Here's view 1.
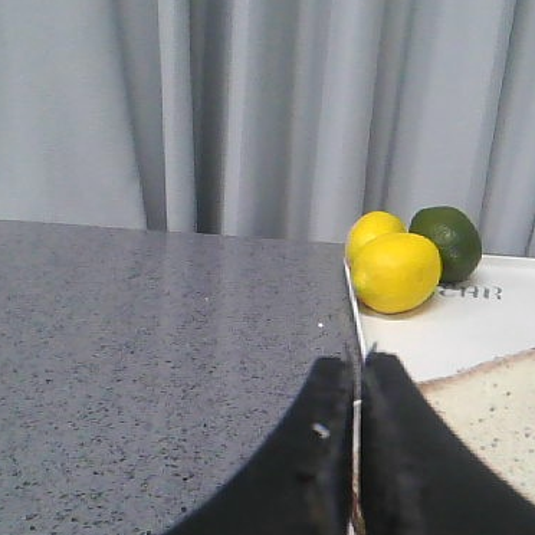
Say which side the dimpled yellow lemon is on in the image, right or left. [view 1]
right
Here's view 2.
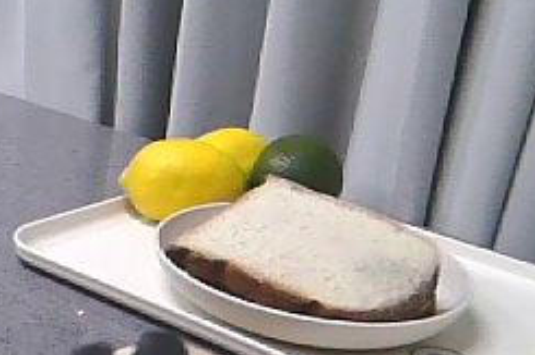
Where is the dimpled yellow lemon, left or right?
left
